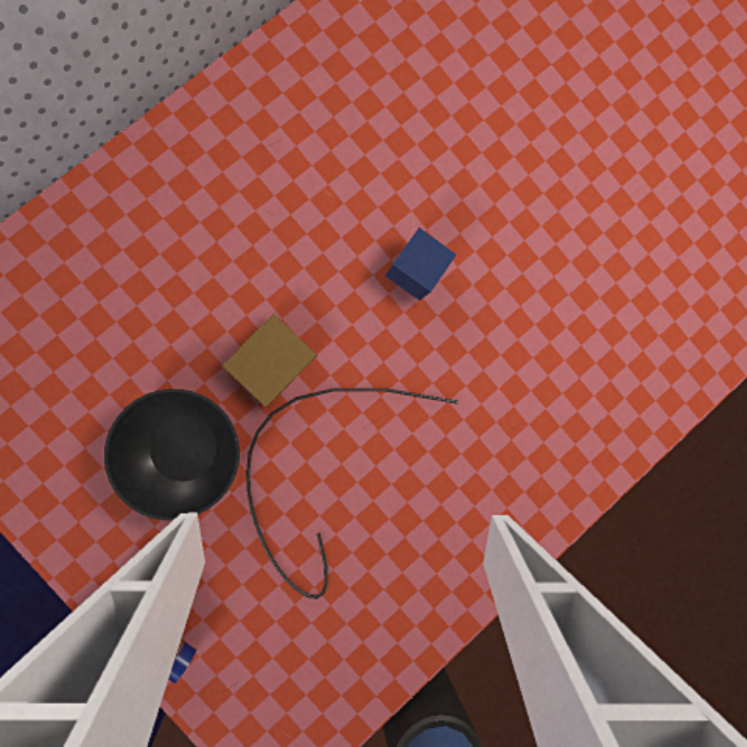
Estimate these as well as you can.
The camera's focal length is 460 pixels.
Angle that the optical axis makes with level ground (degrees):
82°
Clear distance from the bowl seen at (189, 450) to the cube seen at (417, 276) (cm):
20 cm
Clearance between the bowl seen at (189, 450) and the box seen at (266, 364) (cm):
3 cm
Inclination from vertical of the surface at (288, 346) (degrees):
90°
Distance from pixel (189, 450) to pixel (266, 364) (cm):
11 cm
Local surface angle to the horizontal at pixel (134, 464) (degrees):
48°
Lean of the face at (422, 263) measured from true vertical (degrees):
90°
